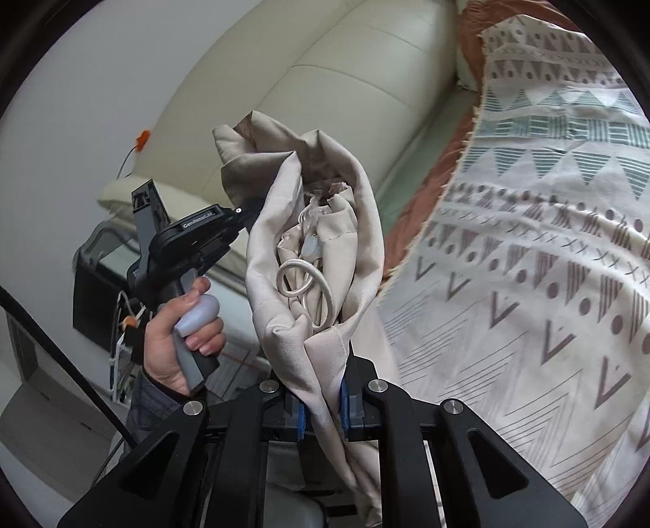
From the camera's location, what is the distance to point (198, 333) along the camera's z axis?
187 mm

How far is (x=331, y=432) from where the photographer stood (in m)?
0.084

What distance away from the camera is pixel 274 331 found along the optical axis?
7.9 cm

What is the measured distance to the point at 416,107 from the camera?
44.0 centimetres

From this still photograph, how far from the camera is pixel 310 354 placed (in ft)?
0.272

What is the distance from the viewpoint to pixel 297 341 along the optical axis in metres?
0.080

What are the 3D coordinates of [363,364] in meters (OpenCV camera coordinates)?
(0.016, 0.035, 0.096)

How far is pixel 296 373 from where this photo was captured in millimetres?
80

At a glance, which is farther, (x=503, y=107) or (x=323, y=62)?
(x=323, y=62)

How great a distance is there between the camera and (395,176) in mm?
465

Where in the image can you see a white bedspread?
[536,260]

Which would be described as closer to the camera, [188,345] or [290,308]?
[290,308]

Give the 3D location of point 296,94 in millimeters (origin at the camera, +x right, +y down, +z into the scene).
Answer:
(-48, -346, 401)

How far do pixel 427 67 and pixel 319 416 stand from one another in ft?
2.276

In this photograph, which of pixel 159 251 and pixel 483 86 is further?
pixel 483 86

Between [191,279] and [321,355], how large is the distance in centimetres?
16.3

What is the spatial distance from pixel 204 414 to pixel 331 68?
1.915 feet
